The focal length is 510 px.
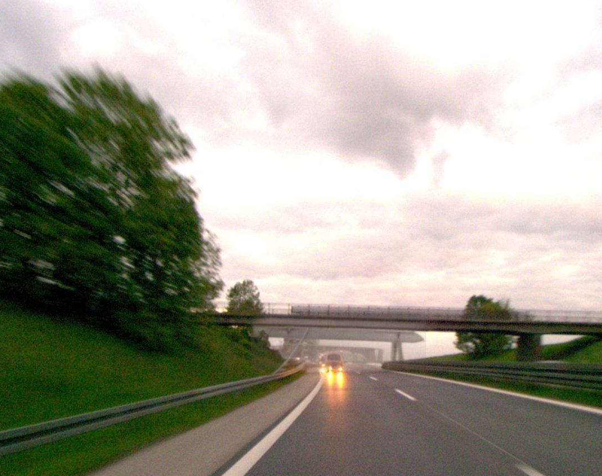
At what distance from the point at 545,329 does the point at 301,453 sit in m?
53.5

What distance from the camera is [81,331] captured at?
2377cm

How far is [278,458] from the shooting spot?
26.8 feet

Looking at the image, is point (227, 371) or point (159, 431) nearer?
point (159, 431)

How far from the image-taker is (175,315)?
1138 inches

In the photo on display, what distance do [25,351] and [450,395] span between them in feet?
49.2

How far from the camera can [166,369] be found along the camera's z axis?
23791 millimetres

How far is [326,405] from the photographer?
55.7ft

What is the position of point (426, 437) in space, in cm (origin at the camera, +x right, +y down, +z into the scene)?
(257, 400, 960)

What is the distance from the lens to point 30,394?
13.5 metres

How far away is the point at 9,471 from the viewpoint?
697cm

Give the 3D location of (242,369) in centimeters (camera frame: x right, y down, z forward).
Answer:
(-453, 1031, 3975)

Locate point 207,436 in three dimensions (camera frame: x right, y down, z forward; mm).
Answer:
(-2084, 4385, 10955)

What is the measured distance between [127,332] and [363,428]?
56.2ft

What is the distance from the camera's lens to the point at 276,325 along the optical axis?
5842cm

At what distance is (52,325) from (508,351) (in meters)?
69.2

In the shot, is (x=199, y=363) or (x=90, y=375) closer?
(x=90, y=375)

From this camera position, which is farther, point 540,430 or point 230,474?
point 540,430

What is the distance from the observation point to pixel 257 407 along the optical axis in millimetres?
17650

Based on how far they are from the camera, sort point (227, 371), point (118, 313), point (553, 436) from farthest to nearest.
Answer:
point (227, 371)
point (118, 313)
point (553, 436)

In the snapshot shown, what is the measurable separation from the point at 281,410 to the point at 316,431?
528 cm

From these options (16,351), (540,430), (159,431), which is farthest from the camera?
(16,351)

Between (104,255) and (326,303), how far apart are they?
3623 centimetres
